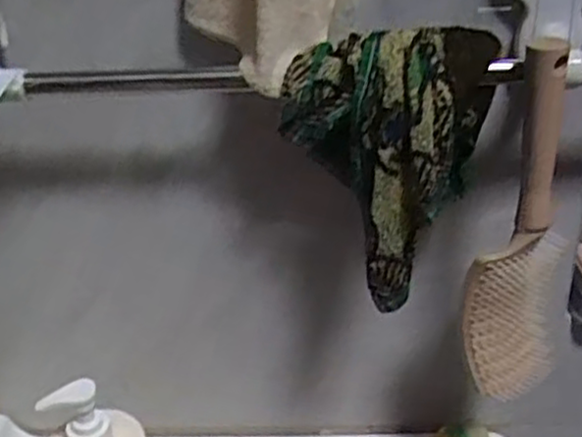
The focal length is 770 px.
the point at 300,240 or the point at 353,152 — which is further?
the point at 300,240

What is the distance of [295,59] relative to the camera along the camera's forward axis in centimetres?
45.8

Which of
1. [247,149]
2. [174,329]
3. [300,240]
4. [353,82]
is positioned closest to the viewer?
[353,82]

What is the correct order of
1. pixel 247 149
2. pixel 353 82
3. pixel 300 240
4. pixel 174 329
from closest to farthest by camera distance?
1. pixel 353 82
2. pixel 247 149
3. pixel 300 240
4. pixel 174 329

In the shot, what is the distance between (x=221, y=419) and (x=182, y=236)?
198 mm

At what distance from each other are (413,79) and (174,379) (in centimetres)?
37.4

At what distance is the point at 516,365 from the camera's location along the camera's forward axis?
0.545m

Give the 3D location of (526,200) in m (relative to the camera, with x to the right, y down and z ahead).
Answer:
(0.148, -0.011, 0.477)

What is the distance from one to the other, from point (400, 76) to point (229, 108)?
4.42 inches

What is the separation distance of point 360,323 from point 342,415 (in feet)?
0.342

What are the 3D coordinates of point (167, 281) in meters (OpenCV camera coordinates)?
(-0.101, 0.051, 0.629)

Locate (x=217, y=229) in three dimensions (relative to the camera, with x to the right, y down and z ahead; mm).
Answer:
(-56, 8, 589)

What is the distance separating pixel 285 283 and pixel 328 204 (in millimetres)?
96

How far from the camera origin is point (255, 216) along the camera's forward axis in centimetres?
57.4

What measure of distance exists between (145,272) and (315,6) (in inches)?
10.70

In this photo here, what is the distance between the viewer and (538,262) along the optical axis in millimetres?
516

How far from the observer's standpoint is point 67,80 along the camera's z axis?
47.9cm

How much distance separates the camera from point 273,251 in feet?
1.965

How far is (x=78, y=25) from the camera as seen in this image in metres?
0.559

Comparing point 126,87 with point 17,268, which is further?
point 17,268

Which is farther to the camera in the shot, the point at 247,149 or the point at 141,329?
the point at 141,329

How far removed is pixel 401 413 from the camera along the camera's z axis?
27.29 inches

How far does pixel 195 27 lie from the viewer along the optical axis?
1.624 ft
